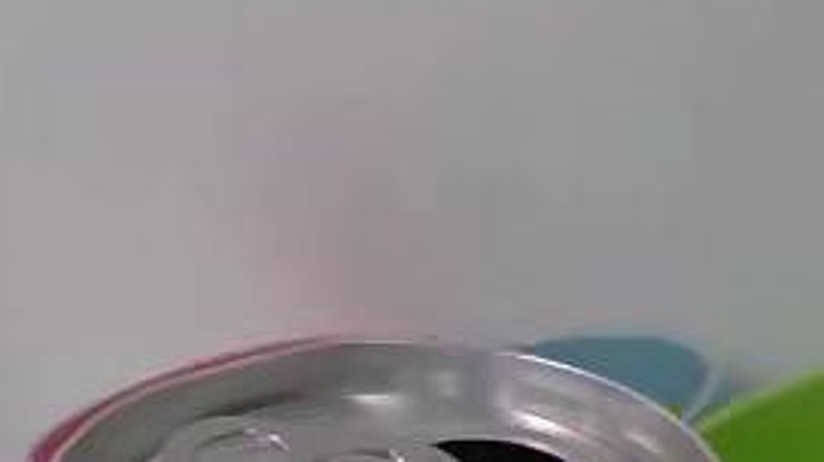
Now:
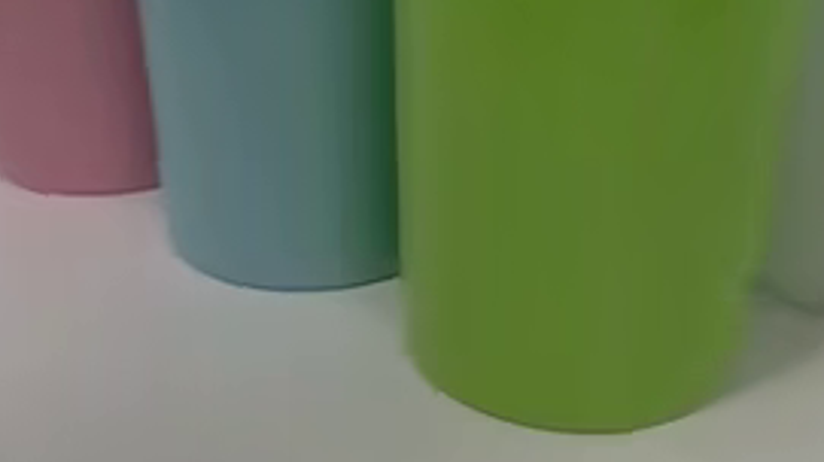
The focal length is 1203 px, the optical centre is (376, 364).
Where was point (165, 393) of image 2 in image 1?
out of view
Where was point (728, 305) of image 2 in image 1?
out of view
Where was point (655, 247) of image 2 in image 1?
out of view
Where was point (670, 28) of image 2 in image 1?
out of view
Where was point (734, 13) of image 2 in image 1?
out of view
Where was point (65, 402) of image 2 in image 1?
out of view
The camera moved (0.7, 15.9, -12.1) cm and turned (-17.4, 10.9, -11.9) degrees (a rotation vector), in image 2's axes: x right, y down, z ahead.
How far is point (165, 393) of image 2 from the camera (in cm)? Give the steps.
Match in image 1: out of view, so can't triangulate
Estimated depth ≈ 50.5 cm
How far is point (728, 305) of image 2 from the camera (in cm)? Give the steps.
Match in image 1: out of view, so can't triangulate
Estimated depth ≈ 47.1 cm
